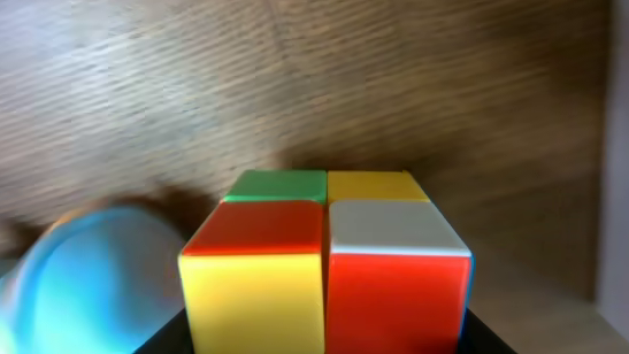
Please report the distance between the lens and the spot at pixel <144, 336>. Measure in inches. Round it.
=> Around 4in.
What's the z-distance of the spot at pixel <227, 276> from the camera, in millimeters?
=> The spot at pixel <227, 276> sits about 67mm away.
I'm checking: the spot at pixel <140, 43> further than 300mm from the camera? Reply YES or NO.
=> NO
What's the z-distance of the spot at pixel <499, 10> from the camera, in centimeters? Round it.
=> The camera is 11cm from the spot at pixel <499, 10>.
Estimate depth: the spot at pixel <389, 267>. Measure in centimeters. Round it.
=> 7cm, roughly.
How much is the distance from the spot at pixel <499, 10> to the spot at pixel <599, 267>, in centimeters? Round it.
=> The distance is about 10cm.
